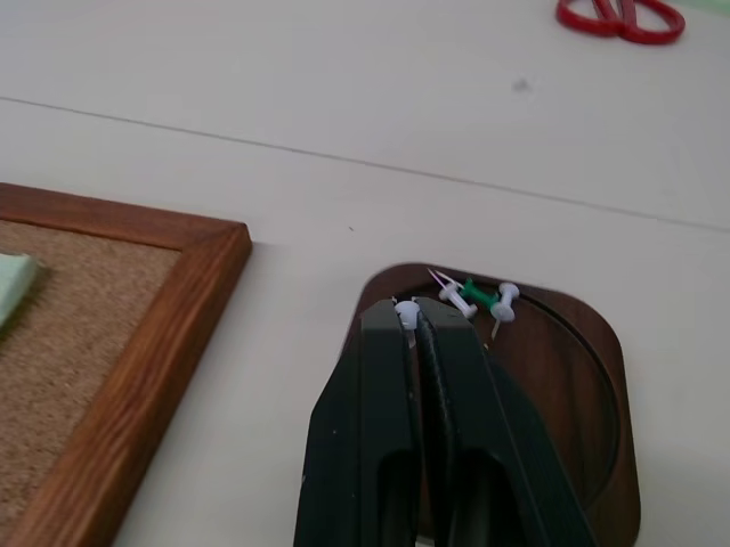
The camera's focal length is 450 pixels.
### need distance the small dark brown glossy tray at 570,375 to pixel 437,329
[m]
0.099

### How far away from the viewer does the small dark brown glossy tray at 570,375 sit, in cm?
15.3

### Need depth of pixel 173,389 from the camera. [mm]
143

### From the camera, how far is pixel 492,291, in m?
0.173

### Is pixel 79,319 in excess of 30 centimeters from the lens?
No.

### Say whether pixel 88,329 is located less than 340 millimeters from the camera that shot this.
Yes.

